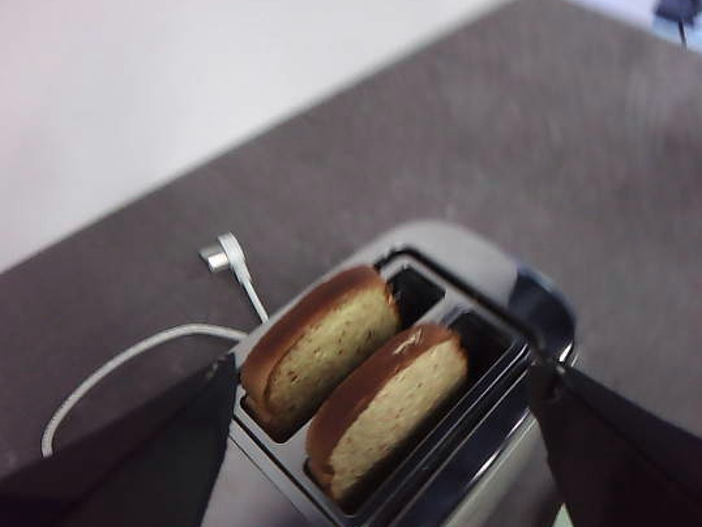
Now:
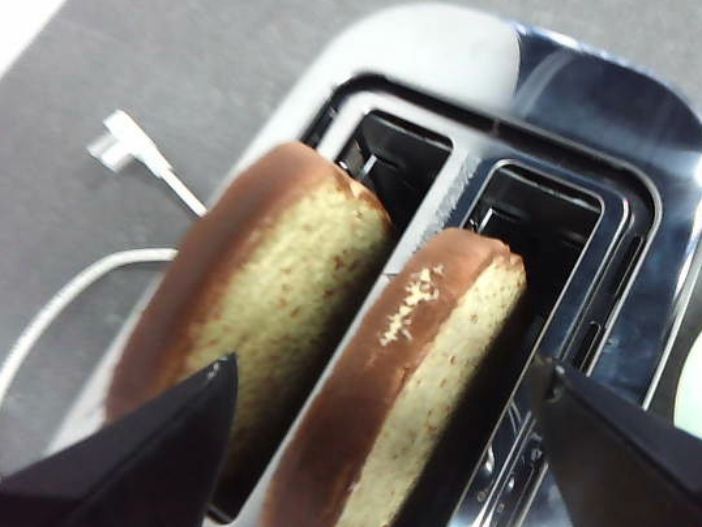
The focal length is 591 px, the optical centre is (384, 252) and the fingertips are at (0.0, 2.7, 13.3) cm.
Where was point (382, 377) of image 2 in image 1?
[389, 366]
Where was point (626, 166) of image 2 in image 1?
[529, 330]
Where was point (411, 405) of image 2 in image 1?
[395, 391]
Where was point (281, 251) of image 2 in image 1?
[350, 311]
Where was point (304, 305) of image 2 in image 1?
[346, 350]
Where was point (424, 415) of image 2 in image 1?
[398, 404]
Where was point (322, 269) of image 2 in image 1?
[362, 334]
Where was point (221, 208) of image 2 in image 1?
[329, 279]
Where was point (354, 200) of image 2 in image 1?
[388, 304]
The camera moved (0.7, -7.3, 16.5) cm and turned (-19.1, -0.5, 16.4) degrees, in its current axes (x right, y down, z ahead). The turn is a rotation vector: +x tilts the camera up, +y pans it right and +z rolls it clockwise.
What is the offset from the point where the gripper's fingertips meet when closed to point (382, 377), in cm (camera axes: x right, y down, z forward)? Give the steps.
Same point in image 1: (389, 366)
Lens distortion: small
Without the rotation = (389, 366) rotated by (19.1, 0.5, -16.4) degrees = (398, 163)
Parallax in y = 163 - 377 = -214 px
Pixels from centre = 163 - 252 = -89 px
Depth = (focal length × move down - pixels from centre × move ahead) / parallax = (591 × (-7.3) - (-89) × 16.5) / (-214) = (-4314.3 - (-1468.5)) / (-214) = -2845.8 / (-214) = 13.3 cm
Right of the camera = (x - centre x) × depth / focal length = (382 - 384) × 13.3 / 591 = 0.0 cm
Down from the camera = (y - centre y) × depth / focal length = (377 - 252) × 13.3 / 591 = 2.8 cm
From the fingertips = (right, down, depth) - fingertips = (0.0, 2.8, 13.3) - (0.0, 2.7, 13.3) = (0.0, 0.1, 0.0) cm
Would closing now pinch that exact spot? yes
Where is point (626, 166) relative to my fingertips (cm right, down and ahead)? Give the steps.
Same point in image 1: (529, 330)
Lens distortion: small
Without the rotation = (529, 330) rotated by (19.1, 0.5, -16.4) degrees = (526, 87)
Parallax in x = 526 - 626 = -100 px
Pixels from centre = 526 - 384 = 142 px
Depth = (focal length × move right - pixels from centre × move ahead) / parallax = (591 × 0.7 - 142 × 16.5) / (-100) = (413.7 - 2343) / (-100) = -1929.3 / (-100) = 19.3 cm
Right of the camera = (x - centre x) × depth / focal length = (626 - 384) × 19.3 / 591 = 7.9 cm
Down from the camera = (y - centre y) × depth / focal length = (166 - 252) × 19.3 / 591 = -2.8 cm
From the fingertips = (right, down, depth) - fingertips = (7.9, -2.8, 19.3) - (0.0, 2.7, 13.3) = (7.9, -5.5, 6.0) cm
Would closing now pinch that exact spot? no
